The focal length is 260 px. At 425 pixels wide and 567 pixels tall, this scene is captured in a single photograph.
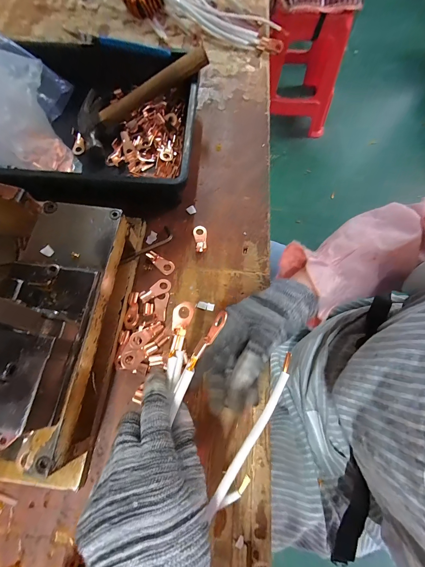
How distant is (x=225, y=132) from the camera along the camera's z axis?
42.8 cm

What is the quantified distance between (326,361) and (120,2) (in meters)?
0.784

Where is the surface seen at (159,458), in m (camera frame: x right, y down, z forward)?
(-0.033, 0.111, 0.167)

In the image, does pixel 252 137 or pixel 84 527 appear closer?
pixel 84 527

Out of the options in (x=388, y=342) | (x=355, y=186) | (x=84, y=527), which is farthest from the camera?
(x=355, y=186)

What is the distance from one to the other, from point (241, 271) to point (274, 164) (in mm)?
1065

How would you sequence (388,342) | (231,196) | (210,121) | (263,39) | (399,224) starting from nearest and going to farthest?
(388,342), (399,224), (231,196), (210,121), (263,39)

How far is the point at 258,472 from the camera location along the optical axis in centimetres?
27.5

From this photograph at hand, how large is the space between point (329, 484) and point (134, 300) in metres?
0.357

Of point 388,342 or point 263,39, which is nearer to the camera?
point 388,342

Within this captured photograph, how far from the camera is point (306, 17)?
899 millimetres

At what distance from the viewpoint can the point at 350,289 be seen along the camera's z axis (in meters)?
0.288

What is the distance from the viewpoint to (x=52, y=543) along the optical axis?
0.841 ft

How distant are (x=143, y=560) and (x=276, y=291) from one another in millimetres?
209

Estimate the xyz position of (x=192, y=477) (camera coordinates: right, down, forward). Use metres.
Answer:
(-0.014, 0.136, 0.185)

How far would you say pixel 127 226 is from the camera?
1.010 ft

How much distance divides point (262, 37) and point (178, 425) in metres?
0.652

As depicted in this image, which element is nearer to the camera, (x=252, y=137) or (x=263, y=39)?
(x=252, y=137)

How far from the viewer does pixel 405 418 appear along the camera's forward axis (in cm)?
19.7

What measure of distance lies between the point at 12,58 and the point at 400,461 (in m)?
0.626

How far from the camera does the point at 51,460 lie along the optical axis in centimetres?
20.9

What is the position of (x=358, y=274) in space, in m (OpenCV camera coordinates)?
(0.152, -0.010, 0.276)

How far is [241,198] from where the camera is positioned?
0.391m
